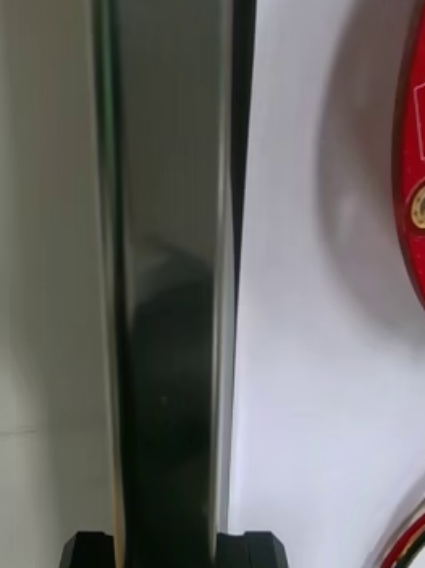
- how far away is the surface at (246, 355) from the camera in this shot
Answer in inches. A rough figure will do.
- 5 in
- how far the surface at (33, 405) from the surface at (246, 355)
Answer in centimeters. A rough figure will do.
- 4 cm
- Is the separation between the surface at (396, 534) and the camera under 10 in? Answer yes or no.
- yes
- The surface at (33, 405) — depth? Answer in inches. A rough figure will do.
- 5 in
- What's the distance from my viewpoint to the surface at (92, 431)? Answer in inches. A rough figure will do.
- 5 in
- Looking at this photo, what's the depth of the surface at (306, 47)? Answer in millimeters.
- 111 mm
